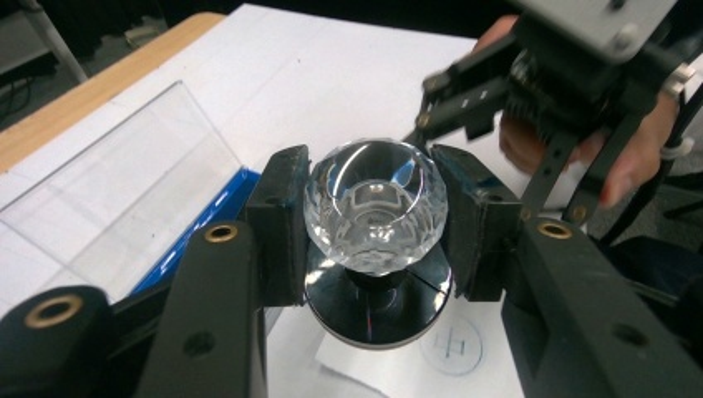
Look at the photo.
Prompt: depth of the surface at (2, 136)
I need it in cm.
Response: Roughly 40.0 cm.

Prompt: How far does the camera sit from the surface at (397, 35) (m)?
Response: Roughly 0.493 m.

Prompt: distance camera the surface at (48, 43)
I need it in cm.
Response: Estimated at 140.7 cm.

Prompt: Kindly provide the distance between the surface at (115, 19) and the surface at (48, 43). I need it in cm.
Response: approx 60.6 cm

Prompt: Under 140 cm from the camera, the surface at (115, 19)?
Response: No

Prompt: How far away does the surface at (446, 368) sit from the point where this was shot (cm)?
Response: I'd estimate 21.4 cm.

